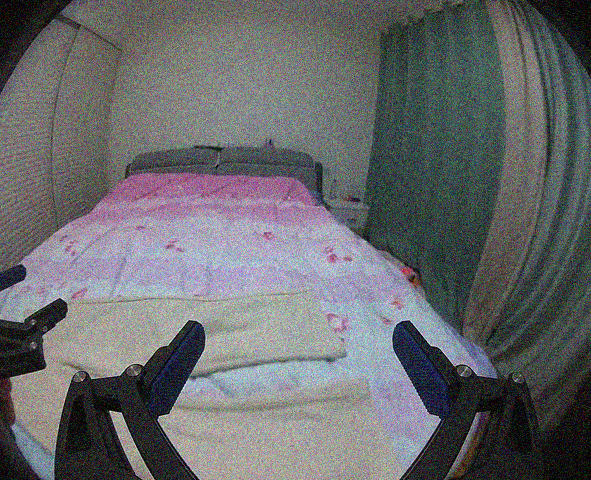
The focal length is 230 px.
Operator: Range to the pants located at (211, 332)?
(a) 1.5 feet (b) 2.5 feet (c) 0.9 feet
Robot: a
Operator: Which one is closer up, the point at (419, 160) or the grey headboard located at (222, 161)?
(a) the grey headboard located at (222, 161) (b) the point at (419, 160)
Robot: b
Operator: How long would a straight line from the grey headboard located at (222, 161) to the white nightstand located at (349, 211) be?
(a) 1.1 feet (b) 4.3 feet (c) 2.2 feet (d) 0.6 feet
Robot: b
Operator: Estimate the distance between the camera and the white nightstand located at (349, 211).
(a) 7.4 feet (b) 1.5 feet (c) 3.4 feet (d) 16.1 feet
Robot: a
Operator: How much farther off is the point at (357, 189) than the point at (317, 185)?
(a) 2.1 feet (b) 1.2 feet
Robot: b
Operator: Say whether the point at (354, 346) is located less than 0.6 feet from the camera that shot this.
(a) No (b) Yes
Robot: a
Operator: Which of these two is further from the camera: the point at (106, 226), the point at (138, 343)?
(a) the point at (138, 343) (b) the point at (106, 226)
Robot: b
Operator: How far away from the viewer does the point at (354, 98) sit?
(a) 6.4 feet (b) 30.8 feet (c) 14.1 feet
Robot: a
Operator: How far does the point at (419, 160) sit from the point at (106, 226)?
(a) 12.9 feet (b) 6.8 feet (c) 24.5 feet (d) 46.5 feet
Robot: b
